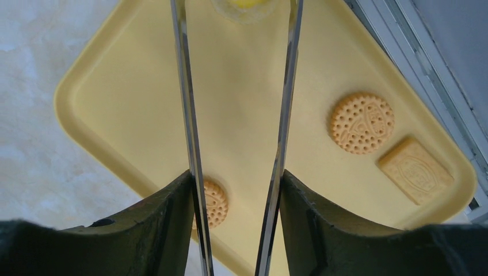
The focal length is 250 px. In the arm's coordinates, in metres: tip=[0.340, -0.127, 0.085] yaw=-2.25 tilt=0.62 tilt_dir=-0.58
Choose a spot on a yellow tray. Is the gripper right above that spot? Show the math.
Yellow tray: pixel (119, 111)
Where the gripper would land: (243, 144)
Error right in the image ≈ -0.105 m
Error up in the image ≈ 0.027 m
Image right, in the arm's axes = (cos(yaw), sin(yaw)) = (cos(-2.25), sin(-2.25)) = (-0.628, -0.778)
Image up, in the arm's axes = (-sin(yaw), cos(yaw)) = (0.778, -0.628)
Move = error right · image right + error up · image up = -0.105 · (-0.628, -0.778) + 0.027 · (0.778, -0.628) = (0.087, 0.065) m
Target = tip + move = (0.340, -0.127) + (0.087, 0.065) = (0.427, -0.062) m
Distance to move = √(0.087² + 0.065²) = 0.109 m
Lined up (within 0.02 m)? 0.109 ≥ 0.02, so no
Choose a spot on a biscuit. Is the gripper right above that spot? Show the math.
Biscuit: pixel (363, 118)
Where the gripper would land: (243, 144)
Error right in the image ≈ 0.092 m
Error up in the image ≈ 0.026 m
Image right, in the arm's axes = (cos(yaw), sin(yaw)) = (cos(-2.25), sin(-2.25)) = (-0.628, -0.778)
Image up, in the arm's axes = (-sin(yaw), cos(yaw)) = (0.778, -0.628)
Move = error right · image right + error up · image up = 0.092 · (-0.628, -0.778) + 0.026 · (0.778, -0.628) = (-0.038, -0.088) m
Target = tip + move = (0.340, -0.127) + (-0.038, -0.088) = (0.302, -0.215) m
Distance to move = √((-0.038)² + (-0.088)²) = 0.096 m
Lined up (within 0.02 m)? 0.096 ≥ 0.02, so no
